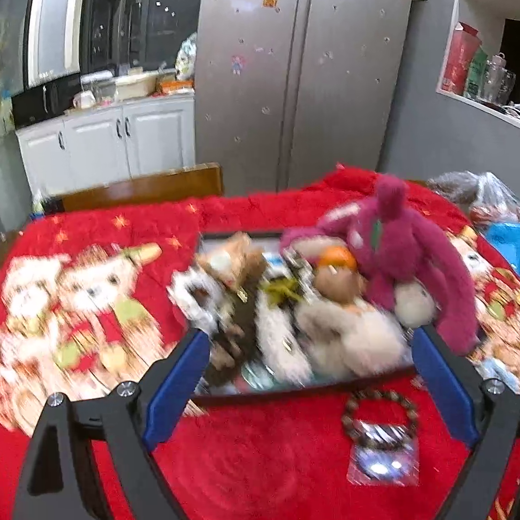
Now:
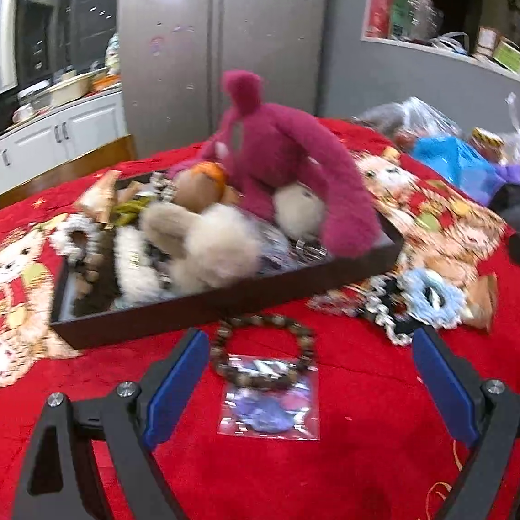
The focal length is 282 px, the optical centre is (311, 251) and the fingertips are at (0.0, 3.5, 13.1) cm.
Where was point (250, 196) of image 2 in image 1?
[376, 287]
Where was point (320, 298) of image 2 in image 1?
[421, 378]
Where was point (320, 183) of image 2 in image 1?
[438, 286]
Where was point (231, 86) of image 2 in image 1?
[383, 194]
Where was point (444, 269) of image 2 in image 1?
[505, 356]
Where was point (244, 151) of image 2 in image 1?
[382, 251]
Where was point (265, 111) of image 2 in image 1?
[407, 220]
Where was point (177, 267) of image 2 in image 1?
[321, 351]
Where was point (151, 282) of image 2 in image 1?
[306, 368]
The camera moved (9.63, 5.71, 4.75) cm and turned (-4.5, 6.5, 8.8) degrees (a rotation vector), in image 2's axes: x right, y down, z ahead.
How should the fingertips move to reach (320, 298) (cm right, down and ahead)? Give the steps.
Match in image 1: (421, 378)
Lens distortion: too large to triangulate
Depth by eye ≈ 23.5 cm
Right of the camera = (x - centre x) * depth / focal length = (320 - 311) * 23.5 / 282 = 0.8 cm
Down from the camera = (y - centre y) * depth / focal length = (298 - 251) * 23.5 / 282 = 3.9 cm
Offset = (right, down, depth) - fingertips = (0.8, 3.9, 23.5) - (0.0, 3.5, 13.1) = (0.8, 0.4, 10.4) cm
Between the fingers? no
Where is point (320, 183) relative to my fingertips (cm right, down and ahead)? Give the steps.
Match in image 1: (438, 286)
Lens distortion: too large to triangulate
Depth by eye ≈ 24.1 cm
Right of the camera ≈ 0.8 cm
Down from the camera ≈ -6.0 cm
Offset = (right, down, depth) - fingertips = (0.8, -6.0, 24.1) - (0.0, 3.5, 13.1) = (0.8, -9.5, 11.0) cm
Between the fingers? no
